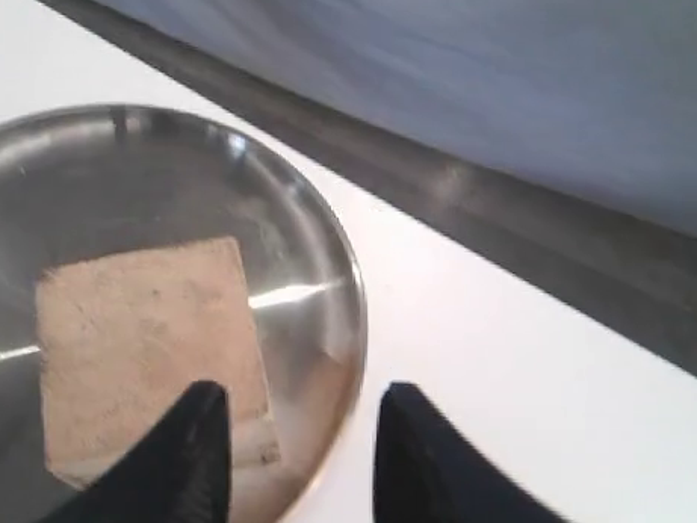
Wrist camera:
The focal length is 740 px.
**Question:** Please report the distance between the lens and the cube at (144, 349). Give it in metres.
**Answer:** 0.258

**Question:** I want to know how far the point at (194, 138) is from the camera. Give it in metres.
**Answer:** 0.384

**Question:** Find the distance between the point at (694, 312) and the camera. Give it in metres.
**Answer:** 1.187

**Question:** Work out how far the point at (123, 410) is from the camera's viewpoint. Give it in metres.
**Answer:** 0.249

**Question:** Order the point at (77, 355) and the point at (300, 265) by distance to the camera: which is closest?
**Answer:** point at (77, 355)

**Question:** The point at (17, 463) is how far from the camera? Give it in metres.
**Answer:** 0.314

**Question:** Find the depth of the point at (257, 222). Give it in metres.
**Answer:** 0.371

